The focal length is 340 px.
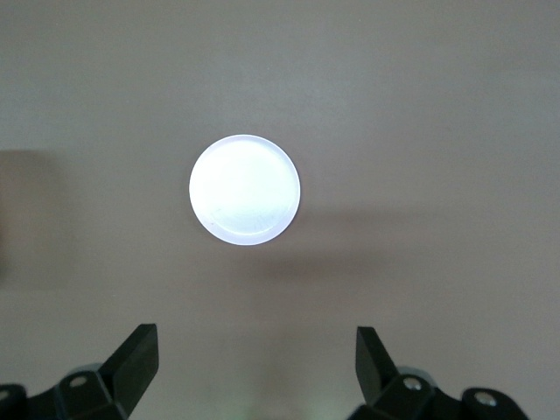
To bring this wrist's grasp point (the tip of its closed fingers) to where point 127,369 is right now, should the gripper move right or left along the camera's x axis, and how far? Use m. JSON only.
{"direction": "left", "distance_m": 0.044}

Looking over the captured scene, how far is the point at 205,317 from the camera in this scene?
0.620 m

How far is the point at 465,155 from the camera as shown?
55.1 cm

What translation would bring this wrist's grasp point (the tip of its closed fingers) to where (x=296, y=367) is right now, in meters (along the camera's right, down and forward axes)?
(0.037, 0.231, 0.463)

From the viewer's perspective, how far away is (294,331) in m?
0.615

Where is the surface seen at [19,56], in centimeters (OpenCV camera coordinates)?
(-43.6, -25.8, 55.8)

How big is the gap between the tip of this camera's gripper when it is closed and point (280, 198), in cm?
41.3

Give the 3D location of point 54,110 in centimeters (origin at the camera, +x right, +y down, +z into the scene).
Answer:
(-38.7, -17.1, 57.0)

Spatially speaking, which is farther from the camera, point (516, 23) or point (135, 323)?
point (135, 323)

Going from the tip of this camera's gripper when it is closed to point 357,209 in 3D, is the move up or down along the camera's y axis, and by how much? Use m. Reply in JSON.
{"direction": "up", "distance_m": 0.063}

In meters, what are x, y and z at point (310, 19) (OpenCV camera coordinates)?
(0.044, -0.301, 0.527)

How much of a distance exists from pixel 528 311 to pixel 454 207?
23.1 centimetres

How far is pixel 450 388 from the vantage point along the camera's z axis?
617 mm

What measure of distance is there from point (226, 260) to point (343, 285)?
21.2cm

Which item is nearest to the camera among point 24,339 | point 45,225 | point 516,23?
point 516,23

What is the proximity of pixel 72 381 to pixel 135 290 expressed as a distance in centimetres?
55.5

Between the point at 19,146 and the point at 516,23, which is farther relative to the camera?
the point at 19,146

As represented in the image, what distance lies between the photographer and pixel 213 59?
1.787 feet

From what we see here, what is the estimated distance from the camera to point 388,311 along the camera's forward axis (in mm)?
600

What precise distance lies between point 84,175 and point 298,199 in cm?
37.6

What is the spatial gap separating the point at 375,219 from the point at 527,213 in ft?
0.826

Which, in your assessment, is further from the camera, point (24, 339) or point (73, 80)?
point (24, 339)

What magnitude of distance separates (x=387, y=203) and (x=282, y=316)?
27.2cm

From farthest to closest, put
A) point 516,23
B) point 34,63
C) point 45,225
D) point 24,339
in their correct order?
point 24,339 → point 45,225 → point 34,63 → point 516,23

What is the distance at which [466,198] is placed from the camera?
1.845 feet

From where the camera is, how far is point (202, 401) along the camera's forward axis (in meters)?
0.648

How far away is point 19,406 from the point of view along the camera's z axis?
0.323ft
